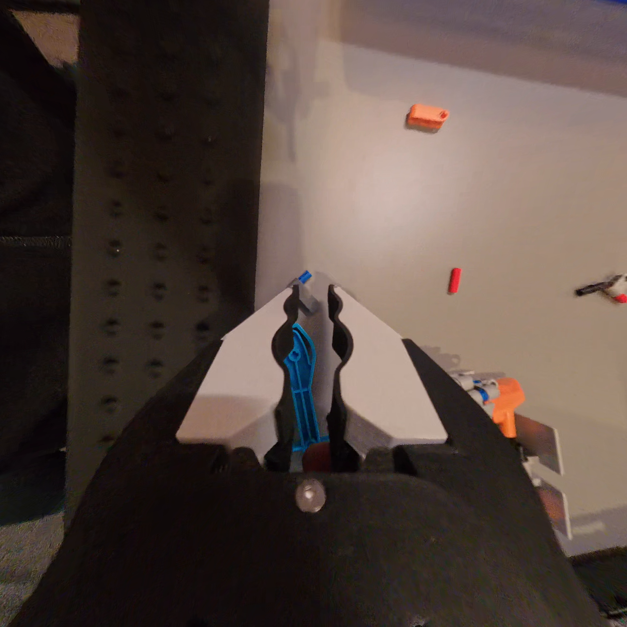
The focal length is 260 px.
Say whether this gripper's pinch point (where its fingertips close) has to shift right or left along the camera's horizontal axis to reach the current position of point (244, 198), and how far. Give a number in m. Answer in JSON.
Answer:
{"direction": "left", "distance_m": 0.041}

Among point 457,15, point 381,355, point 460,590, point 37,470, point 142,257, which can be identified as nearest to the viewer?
point 460,590

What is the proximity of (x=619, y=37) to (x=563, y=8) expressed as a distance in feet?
0.142

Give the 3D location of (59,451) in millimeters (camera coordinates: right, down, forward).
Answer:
(-286, 155, 296)

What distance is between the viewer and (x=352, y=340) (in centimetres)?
9.4

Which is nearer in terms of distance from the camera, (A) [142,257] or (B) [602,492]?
(A) [142,257]

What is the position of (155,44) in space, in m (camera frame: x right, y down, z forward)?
(-0.085, -0.145, 0.142)

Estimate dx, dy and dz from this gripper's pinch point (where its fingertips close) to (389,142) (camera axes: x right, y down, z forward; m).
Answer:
(0.048, -0.095, 0.018)

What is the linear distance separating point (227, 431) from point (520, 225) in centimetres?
21.3

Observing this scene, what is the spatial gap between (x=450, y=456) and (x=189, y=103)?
19.7cm

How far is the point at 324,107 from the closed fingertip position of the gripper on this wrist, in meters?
0.117

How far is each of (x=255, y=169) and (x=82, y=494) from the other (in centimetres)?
20.9

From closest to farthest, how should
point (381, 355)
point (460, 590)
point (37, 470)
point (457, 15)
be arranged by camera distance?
1. point (460, 590)
2. point (381, 355)
3. point (457, 15)
4. point (37, 470)

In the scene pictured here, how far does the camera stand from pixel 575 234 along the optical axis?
17.7 centimetres

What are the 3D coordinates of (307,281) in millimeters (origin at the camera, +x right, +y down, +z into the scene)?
(-4, -21, 170)

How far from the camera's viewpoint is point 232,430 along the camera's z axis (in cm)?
6.4

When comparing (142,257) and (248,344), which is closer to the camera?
(248,344)

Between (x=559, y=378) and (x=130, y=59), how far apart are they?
324mm

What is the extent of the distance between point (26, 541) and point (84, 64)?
4.716 ft

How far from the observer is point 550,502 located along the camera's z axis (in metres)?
0.139

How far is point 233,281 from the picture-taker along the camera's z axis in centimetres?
15.1

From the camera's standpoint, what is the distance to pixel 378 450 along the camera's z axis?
60 millimetres

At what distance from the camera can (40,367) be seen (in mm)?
160

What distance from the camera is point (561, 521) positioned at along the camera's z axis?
0.438 ft

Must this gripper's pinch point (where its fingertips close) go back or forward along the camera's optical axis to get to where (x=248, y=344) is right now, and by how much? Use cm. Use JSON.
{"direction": "back", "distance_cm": 6.1}

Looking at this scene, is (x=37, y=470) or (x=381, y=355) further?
(x=37, y=470)

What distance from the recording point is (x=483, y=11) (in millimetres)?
170
